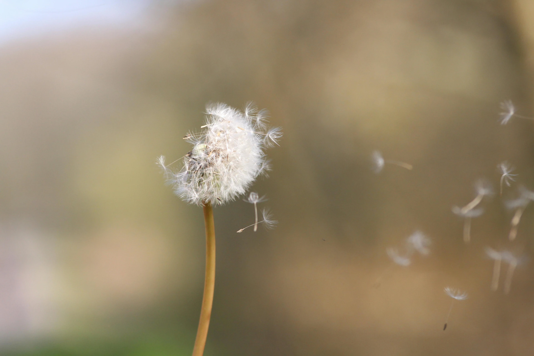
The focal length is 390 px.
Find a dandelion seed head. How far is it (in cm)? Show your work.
Position in the image: (223, 155)
Edge pixels: (186, 201), (261, 110)
Span in the image = √((261 − 186)² + (201 − 110)²) = 118 px
Actual span ≈ 3.8 cm
Depth = focal length × actual span / span in the image = 390 × 3.8 / 118 = 12.6 cm
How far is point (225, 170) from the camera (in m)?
0.120
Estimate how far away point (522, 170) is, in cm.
18.0
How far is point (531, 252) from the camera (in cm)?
18.0
